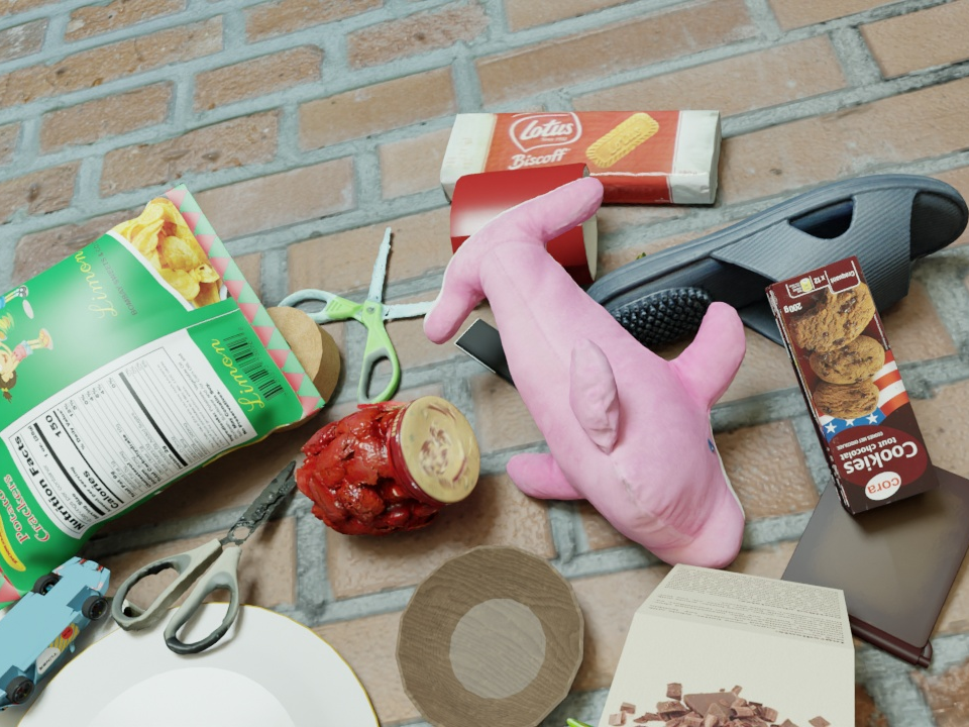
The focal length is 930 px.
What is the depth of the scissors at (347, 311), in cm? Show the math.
Edge pixels: (304, 288), (381, 402)
True size across the view ≈ 10.9 cm
Size in pixels = √((381 - 304)² + (402 - 288)²) = 138 px
Distance from the camera = focal length · true size / size in pixels = 930 · 10.9 / 138 = 73.5 cm
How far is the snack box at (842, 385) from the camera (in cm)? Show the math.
Edge pixels: (812, 270), (894, 502)
True size across the view ≈ 14.6 cm
Size in pixels = √((894 - 812)² + (502 - 270)²) = 246 px
Distance from the camera = focal length · true size / size in pixels = 930 · 14.6 / 246 = 55.2 cm
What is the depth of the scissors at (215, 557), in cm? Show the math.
Edge pixels: (111, 616), (295, 484)
True size across the view ≈ 15.3 cm
Size in pixels = √((295 - 111)² + (616 - 484)²) = 226 px
Distance from the camera = focal length · true size / size in pixels = 930 · 15.3 / 226 = 63.0 cm
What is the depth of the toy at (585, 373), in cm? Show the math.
Edge pixels: (504, 211), (727, 565)
True size across the view ≈ 25.4 cm
Size in pixels = √((727 - 504)² + (565 - 211)²) = 418 px
Distance from the camera = focal length · true size / size in pixels = 930 · 25.4 / 418 = 56.5 cm
